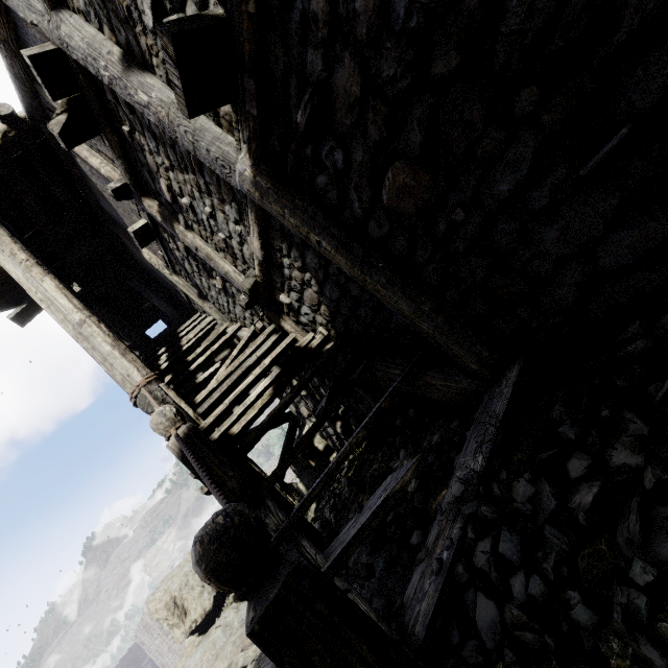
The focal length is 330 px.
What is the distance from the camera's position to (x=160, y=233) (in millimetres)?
6484

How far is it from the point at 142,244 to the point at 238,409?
429cm

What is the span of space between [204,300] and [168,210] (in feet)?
8.54

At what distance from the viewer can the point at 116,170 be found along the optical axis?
18.4 feet

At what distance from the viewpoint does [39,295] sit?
483 centimetres

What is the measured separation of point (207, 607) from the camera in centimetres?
892

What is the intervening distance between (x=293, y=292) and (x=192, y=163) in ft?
5.88

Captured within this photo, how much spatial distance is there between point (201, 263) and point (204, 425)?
3.11 m

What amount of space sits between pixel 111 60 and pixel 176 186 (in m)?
1.50

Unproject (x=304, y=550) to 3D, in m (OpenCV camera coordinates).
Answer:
(-0.21, 1.53, 2.36)

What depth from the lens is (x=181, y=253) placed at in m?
6.45

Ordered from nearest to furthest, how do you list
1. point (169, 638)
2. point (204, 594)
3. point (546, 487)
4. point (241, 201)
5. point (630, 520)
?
point (630, 520)
point (546, 487)
point (241, 201)
point (204, 594)
point (169, 638)

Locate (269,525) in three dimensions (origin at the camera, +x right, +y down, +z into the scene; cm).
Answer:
(-52, 155, 270)

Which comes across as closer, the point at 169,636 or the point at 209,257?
the point at 209,257

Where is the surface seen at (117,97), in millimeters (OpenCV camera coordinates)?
(-2537, -2769, 3912)

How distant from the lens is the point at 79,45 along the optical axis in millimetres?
3330

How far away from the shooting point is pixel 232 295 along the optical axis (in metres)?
6.25

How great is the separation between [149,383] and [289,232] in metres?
2.91

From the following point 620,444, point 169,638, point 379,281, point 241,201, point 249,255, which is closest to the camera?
point 620,444

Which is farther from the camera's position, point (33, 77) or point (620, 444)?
point (33, 77)

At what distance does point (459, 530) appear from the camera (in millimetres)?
1841

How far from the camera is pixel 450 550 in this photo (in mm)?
1871

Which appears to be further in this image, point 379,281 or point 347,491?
point 347,491
